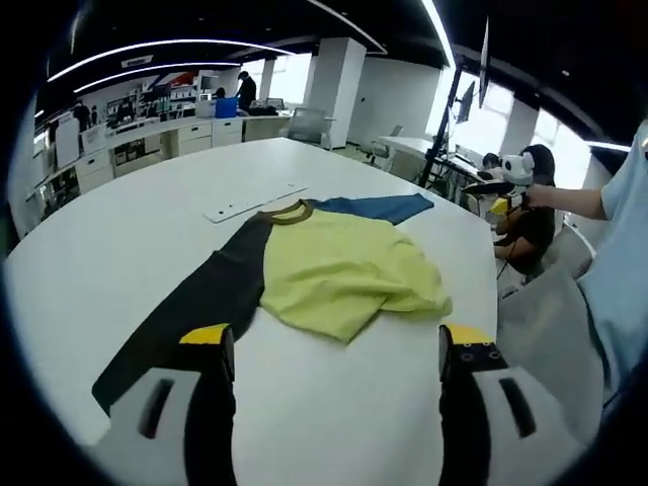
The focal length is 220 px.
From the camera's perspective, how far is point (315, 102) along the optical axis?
3920mm

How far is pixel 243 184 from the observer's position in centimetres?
55.1

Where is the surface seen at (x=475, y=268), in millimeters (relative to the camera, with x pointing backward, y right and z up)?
(-432, 342, -76)

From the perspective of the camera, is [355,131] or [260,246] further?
[355,131]

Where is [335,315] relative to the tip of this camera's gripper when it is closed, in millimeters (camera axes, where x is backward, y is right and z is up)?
(-143, 5, -51)

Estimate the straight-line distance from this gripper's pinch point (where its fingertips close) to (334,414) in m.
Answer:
0.145

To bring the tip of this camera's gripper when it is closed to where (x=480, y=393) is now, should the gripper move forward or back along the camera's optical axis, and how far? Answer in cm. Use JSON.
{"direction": "back", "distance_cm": 7.9}

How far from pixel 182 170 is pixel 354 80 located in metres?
4.557

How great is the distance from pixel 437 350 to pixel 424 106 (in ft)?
17.004

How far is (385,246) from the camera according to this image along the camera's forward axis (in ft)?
1.339

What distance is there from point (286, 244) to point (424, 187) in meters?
0.956

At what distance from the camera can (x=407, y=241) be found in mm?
444

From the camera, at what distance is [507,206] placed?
0.333 meters

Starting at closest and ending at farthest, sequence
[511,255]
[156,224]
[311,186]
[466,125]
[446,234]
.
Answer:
[156,224] < [446,234] < [311,186] < [511,255] < [466,125]

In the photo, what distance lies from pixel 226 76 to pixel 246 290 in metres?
7.825

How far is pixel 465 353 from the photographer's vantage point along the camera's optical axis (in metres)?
0.073

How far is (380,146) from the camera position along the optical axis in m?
2.973

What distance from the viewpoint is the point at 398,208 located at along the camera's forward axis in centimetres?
59.8

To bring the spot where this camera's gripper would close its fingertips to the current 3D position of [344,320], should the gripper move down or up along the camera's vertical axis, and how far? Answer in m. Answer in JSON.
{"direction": "down", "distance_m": 0.055}

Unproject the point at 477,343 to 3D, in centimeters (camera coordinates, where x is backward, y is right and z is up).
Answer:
(-7.8, 7.1, -5.2)

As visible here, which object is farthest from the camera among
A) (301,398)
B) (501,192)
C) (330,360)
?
(501,192)

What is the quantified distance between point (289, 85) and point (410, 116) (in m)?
3.400

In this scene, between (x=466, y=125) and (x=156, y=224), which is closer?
(x=156, y=224)

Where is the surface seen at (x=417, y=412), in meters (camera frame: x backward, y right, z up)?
(-0.175, 0.099, -0.208)

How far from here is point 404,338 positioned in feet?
0.866

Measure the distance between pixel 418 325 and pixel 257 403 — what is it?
0.804ft

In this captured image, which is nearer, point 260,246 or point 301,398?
point 301,398
